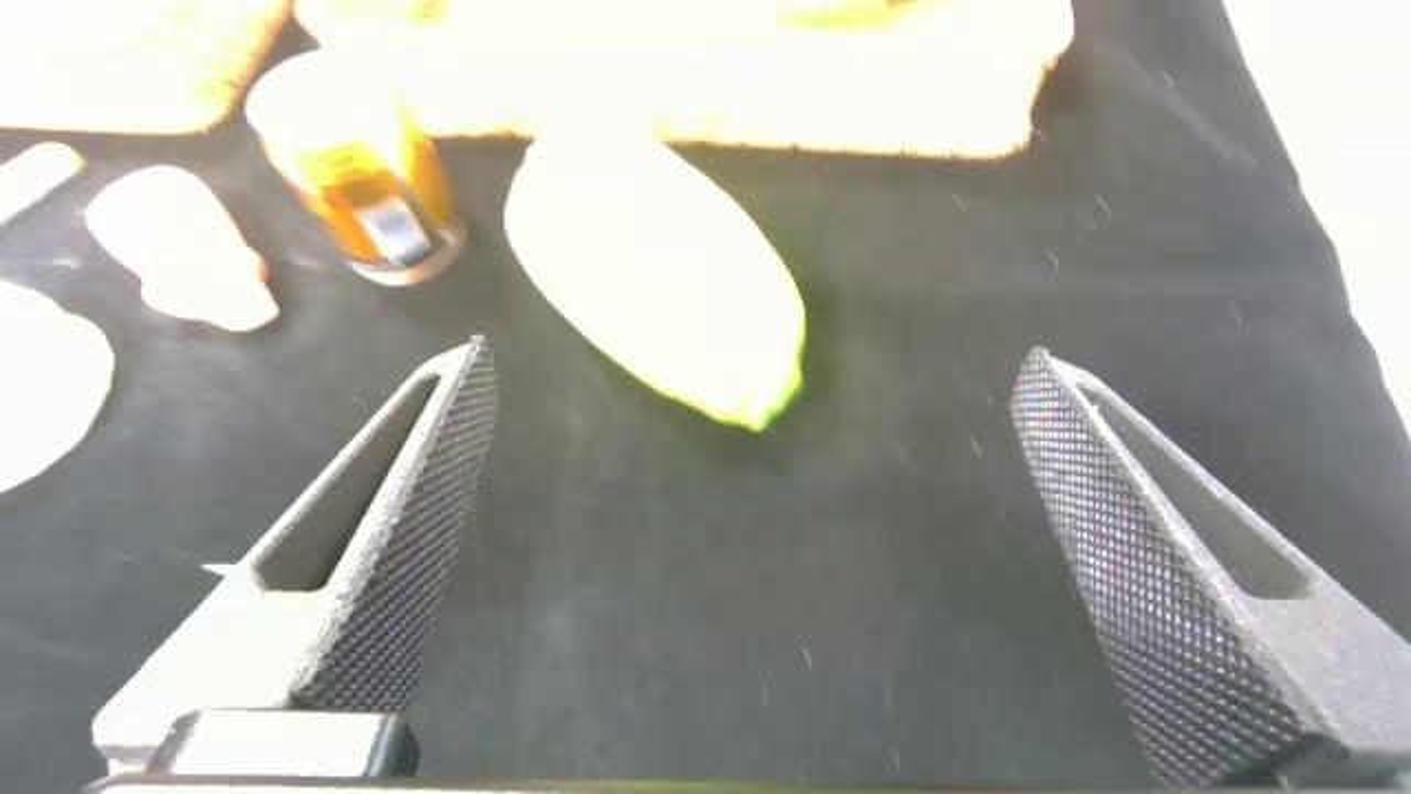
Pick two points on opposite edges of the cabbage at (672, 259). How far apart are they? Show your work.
Physical size ≈ 8.8 cm
Edges: (598, 349), (726, 195)
Size in pixels = √((726 − 598)² + (349 − 195)²) = 200 px
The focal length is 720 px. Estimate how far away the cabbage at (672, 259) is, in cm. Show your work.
Depth = focal length × physical size / size in pixels = 720 × 8.8 / 200 = 31.7 cm
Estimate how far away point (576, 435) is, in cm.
32.8
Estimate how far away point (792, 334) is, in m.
0.301
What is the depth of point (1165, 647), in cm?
8.8
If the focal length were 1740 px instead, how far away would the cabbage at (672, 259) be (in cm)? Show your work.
Depth = focal length × physical size / size in pixels = 1740 × 8.8 / 200 = 76.6 cm
